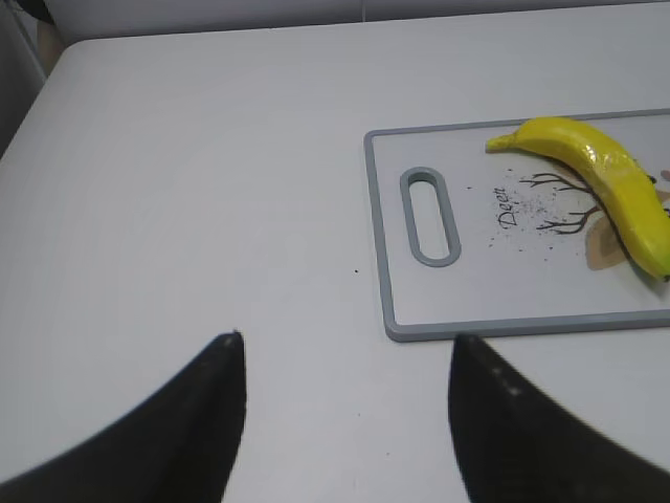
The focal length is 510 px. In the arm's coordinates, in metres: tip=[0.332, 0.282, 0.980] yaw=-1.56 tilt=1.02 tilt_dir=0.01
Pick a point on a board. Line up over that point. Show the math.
Board: at (377, 230)
Spot straight below the gripper: below the image
Offset right in the image: about 0.028 m
Offset up in the image: about 0.222 m
Image right, in the arm's axes = (cos(yaw), sin(yaw)) = (cos(-1.56), sin(-1.56)) = (0.011, -1.000)
Image up, in the arm's axes = (-sin(yaw), cos(yaw)) = (1.000, 0.011)
Move = offset right * image right + offset up * image up = 0.028 * (0.011, -1.000) + 0.222 * (1.000, 0.011) = (0.222, -0.026) m
Goal = tip + move = (0.332, 0.282) + (0.222, -0.026) = (0.554, 0.256) m
Length of the move = sqrt(0.222^2 + (-0.026)^2) = 0.224 m
Already lined up (within 0.02 m)? 0.224 >= 0.02, so no
